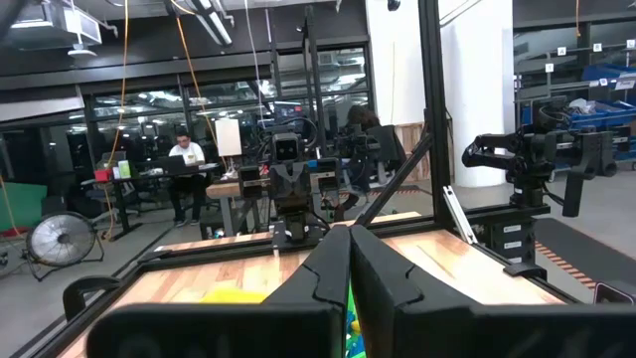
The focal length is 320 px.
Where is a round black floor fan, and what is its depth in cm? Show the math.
Pixel: (63, 238)
Edges: (41, 220), (81, 260)
Size in pixels = √((81 − 41)² + (260 − 220)²) = 57 px
Real size ≈ 52.5 cm
Distance from the camera = focal length × real size / size in pixels = 320 × 52.5 / 57 = 294.7 cm
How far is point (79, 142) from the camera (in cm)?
412.9
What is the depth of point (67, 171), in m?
4.13
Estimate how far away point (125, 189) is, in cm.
412.6
